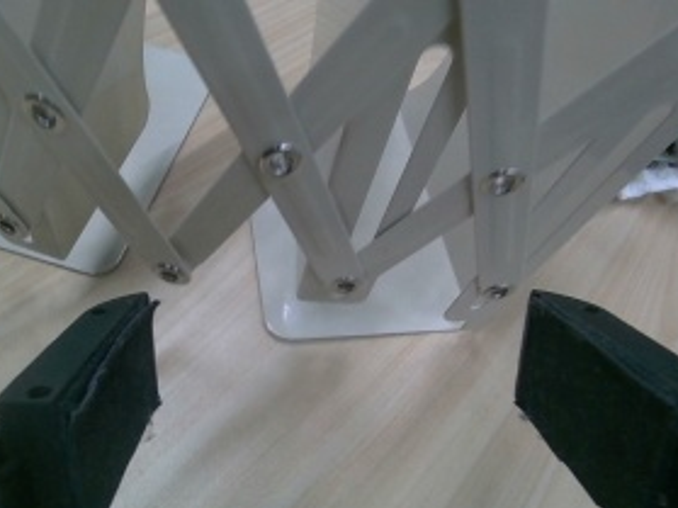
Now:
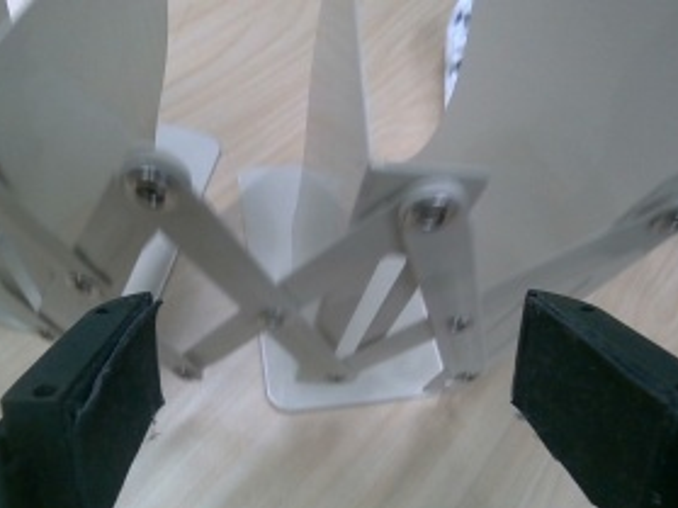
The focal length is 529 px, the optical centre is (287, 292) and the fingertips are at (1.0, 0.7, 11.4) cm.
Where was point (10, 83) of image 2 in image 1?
out of view
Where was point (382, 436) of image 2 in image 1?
[396, 372]
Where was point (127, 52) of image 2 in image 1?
out of view
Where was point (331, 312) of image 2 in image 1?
[350, 164]
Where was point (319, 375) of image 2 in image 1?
[327, 279]
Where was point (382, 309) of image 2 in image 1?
[413, 159]
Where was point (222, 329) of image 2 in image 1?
[217, 191]
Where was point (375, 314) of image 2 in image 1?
[403, 169]
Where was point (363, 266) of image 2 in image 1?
[398, 71]
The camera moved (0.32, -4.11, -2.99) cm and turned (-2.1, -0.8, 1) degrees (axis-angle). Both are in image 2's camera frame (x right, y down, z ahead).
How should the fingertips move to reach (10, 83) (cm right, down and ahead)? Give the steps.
In image 1: out of view, so can't triangulate
Depth by eye ~ 11.6 cm
Right of the camera = (x - centre x) * depth / focal length = (10 - 287) * 11.6 / 529 = -6.1 cm
Down from the camera = (y - centre y) * depth / focal length = (83 - 292) * 11.6 / 529 = -4.6 cm
From the fingertips = (right, down, depth) - fingertips = (-6.1, -4.6, 11.6) - (1.0, 0.7, 11.4) = (-7.1, -5.3, 0.2) cm
Between the fingers? no
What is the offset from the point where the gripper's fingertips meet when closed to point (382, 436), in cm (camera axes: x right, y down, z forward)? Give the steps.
In image 1: (396, 372)
Lens distortion: small
With the camera's turn undone = (396, 372) rotated by (2.1, 0.8, -1) degrees = (404, 351)
Disparity in y = 351 - 436 = -85 px
Pixels from centre = 351 - 292 = 59 px
Depth = (focal length * move down - pixels from centre * move ahead) / disparity = (529 * (-4.11) - 59 * (-2.99)) / (-85) = (-2174.19 - (-176.41)) / (-85) = -1997.78 / (-85) = 23.5 cm
Right of the camera = (x - centre x) * depth / focal length = (382 - 287) * 23.5 / 529 = 4.2 cm
Down from the camera = (y - centre y) * depth / focal length = (436 - 292) * 23.5 / 529 = 6.4 cm
From the fingertips = (right, down, depth) - fingertips = (4.2, 6.4, 23.5) - (1.0, 0.7, 11.4) = (3.2, 5.7, 12.1) cm
Between the fingers? no
